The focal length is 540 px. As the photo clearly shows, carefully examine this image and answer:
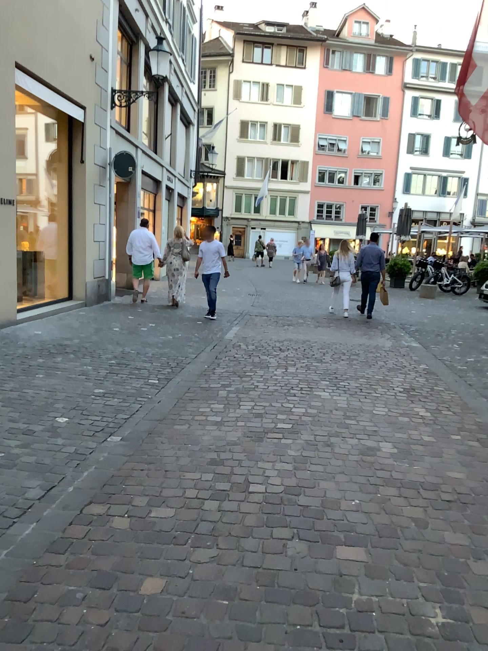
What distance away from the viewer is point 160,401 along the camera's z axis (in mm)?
4496

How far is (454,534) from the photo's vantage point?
100.0 inches

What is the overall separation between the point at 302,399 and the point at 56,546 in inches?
105

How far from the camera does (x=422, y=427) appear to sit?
411cm

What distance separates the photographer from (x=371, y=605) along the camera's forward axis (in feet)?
6.59

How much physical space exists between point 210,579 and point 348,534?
72cm

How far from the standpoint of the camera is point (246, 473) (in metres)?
3.14

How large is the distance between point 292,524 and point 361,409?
203cm

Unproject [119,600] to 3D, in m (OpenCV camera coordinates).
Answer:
(-0.45, 1.04, 2.00)

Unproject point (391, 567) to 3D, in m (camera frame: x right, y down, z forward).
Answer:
(0.62, 1.03, 2.25)

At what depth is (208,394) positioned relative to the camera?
473 centimetres

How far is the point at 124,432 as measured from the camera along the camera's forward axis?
3.80 metres

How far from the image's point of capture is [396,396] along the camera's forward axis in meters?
4.88

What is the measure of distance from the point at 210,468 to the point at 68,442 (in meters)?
1.01

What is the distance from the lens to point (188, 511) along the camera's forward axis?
2670 millimetres

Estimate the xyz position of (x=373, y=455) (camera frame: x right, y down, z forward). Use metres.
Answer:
(0.84, 0.88, 3.49)

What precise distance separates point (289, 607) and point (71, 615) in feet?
2.55
